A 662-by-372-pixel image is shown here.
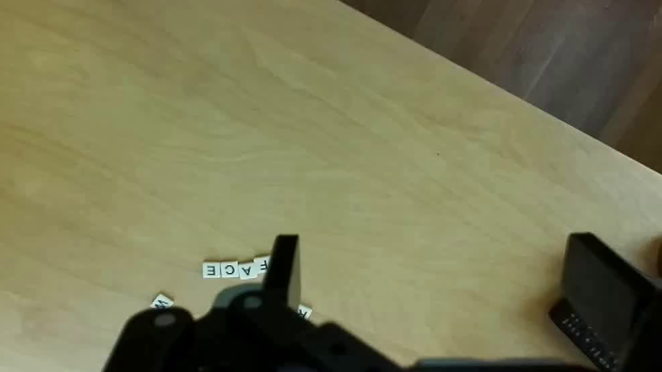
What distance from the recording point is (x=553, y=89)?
1.256 metres

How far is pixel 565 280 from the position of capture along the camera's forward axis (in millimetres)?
160

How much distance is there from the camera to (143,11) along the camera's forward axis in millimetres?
471

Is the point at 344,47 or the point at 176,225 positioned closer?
the point at 344,47

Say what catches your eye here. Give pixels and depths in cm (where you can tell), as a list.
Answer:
- loose tile (162, 301)
- table (344, 133): 51.1 cm
- half-hidden tile (305, 312)

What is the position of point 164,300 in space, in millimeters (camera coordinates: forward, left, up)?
(567, 190, -131)

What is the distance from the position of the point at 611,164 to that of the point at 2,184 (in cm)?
64.3

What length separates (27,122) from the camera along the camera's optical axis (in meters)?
0.503

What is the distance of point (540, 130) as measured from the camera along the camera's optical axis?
513 mm

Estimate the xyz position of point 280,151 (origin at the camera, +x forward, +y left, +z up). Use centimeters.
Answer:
(51.5, 5.2, 3.6)

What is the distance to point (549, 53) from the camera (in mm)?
1229

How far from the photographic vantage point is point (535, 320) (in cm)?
58.8

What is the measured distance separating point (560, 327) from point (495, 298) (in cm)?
7.5

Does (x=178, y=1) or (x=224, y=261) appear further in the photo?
(x=224, y=261)

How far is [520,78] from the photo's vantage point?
1.246 metres

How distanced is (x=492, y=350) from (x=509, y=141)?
262 millimetres

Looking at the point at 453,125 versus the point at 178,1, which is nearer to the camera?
the point at 178,1

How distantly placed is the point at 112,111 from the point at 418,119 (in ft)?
1.014
